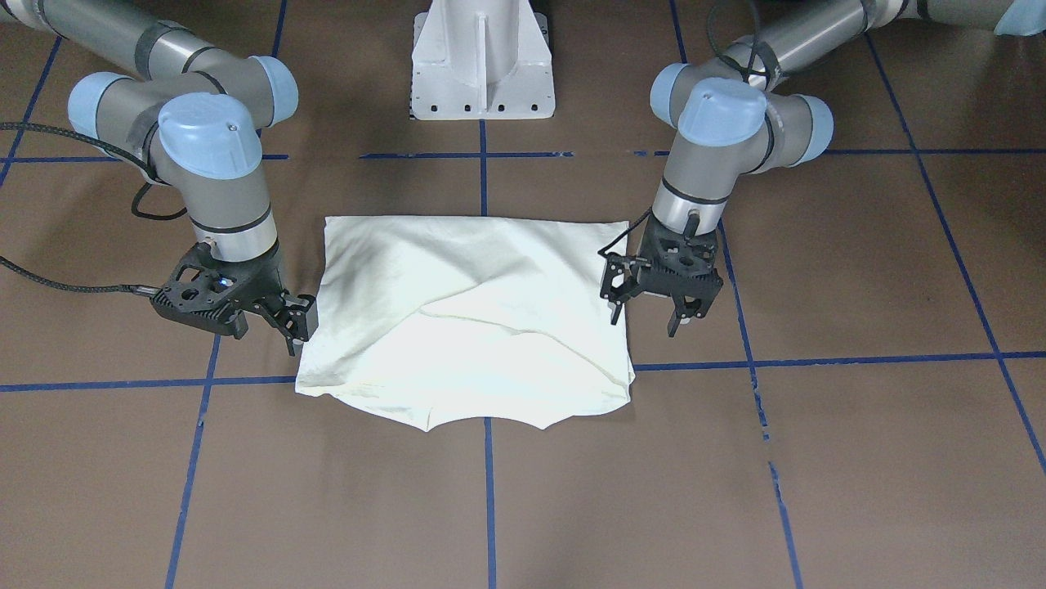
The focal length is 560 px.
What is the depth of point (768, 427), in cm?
81.5
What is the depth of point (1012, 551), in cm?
75.8
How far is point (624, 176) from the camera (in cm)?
100.1
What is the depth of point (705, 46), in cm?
113.3
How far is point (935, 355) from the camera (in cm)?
87.9
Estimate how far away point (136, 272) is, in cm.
87.7
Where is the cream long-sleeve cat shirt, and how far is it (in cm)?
(428, 322), 83.1 cm
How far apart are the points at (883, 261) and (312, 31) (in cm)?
112.9
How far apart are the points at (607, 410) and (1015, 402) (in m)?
0.62
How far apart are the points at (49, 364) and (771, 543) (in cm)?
103.7
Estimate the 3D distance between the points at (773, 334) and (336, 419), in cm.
67.1
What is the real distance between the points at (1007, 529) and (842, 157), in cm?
63.3
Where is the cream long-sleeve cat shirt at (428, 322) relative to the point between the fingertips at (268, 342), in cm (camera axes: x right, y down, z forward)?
19.0, -2.1, 10.0
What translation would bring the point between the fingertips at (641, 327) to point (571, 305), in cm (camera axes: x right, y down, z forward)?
-8.7, -2.9, 9.6
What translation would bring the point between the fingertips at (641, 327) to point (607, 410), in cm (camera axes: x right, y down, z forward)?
-4.0, 12.1, 4.8
